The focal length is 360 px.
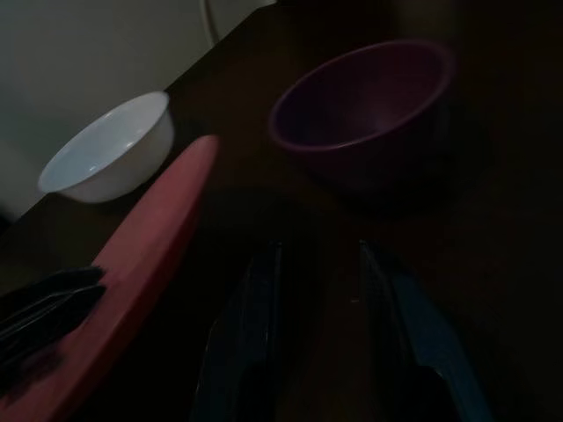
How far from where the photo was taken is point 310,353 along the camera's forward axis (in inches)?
5.62

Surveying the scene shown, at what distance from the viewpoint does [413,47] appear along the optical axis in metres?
0.187

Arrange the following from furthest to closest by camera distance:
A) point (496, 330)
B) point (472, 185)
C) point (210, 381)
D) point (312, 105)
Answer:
1. point (312, 105)
2. point (472, 185)
3. point (496, 330)
4. point (210, 381)

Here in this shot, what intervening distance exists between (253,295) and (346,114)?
16.9cm

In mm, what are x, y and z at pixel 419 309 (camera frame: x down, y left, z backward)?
(22, -30, -76)

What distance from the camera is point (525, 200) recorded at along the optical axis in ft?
0.502

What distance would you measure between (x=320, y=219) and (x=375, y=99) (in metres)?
0.082

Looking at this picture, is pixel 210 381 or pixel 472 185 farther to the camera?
pixel 472 185

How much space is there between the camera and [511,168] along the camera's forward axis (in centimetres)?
16.7

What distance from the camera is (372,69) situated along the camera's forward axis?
0.209 meters

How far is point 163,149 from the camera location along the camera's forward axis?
325 millimetres

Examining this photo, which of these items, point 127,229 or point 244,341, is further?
point 127,229

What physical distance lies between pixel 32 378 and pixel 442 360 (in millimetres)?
205

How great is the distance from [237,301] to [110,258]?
7.90 inches

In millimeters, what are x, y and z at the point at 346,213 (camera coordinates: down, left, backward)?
(4, -36, -195)

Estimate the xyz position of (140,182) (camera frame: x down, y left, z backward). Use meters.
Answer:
(-0.022, 0.130, -0.328)

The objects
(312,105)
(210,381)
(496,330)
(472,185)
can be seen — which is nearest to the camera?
(210,381)

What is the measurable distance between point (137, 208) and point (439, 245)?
0.673 ft

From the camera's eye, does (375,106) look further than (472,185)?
Yes

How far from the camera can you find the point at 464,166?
7.16 inches

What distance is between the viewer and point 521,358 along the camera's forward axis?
0.379 feet

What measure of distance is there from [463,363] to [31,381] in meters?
0.206

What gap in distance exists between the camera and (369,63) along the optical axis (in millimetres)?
208
